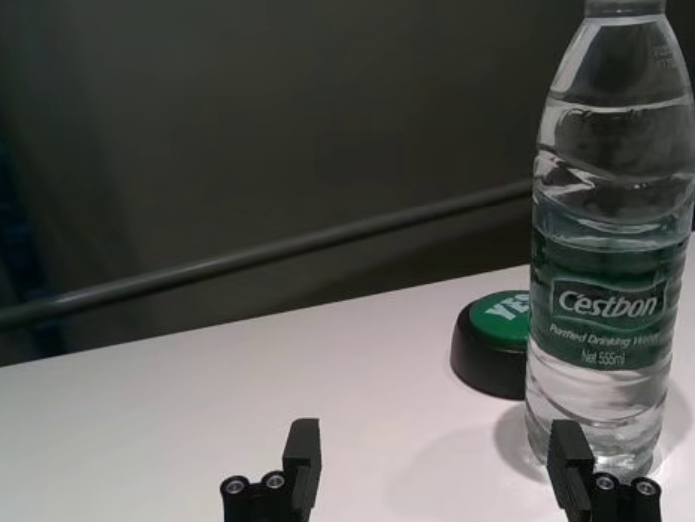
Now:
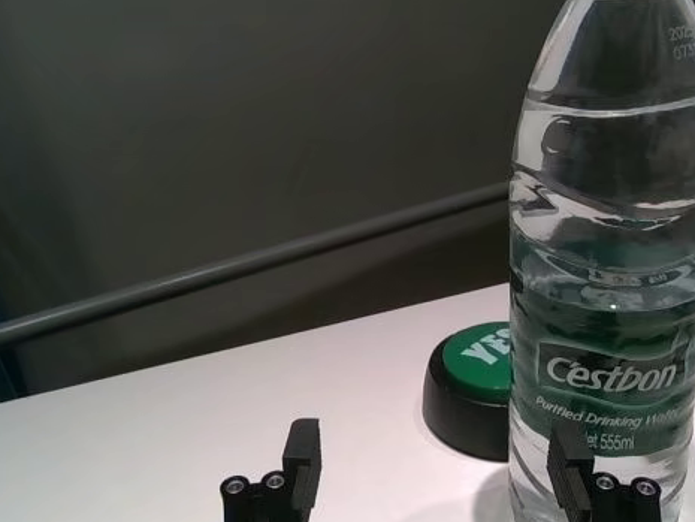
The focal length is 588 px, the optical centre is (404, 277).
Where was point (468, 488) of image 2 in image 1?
[489, 418]
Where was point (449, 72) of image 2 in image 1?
[468, 78]
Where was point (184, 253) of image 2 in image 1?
[218, 239]
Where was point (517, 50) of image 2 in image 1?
[533, 59]
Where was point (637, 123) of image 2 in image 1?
[629, 116]
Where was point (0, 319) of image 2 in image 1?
[49, 293]
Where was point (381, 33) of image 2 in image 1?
[407, 41]
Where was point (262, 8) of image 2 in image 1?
[299, 15]
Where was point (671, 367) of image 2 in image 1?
[653, 298]
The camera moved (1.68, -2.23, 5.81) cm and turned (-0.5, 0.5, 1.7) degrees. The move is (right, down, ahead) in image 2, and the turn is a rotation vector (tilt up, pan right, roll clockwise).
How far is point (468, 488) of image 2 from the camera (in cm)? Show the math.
Match in image 1: (489, 418)
Lens distortion: small
With the camera's turn undone = (489, 418) rotated by (0.5, -0.5, -1.7) degrees = (488, 410)
Parallax in y = 410 - 488 = -78 px
Pixels from centre = 410 - 277 = 133 px
Depth = (focal length * move down - pixels from centre * move ahead) / parallax = (588 * (-2.23) - 133 * 5.81) / (-78) = (-1311.24 - 772.73) / (-78) = -2083.97 / (-78) = 26.7 cm
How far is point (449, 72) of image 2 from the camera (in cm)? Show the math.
Match in image 1: (468, 78)
Lens distortion: small
With the camera's turn undone = (468, 78) rotated by (0.5, -0.5, -1.7) degrees = (457, 71)
Parallax in x = 457 - 449 = 8 px, too small to triangulate
Estimated depth ≈ 85.6 cm
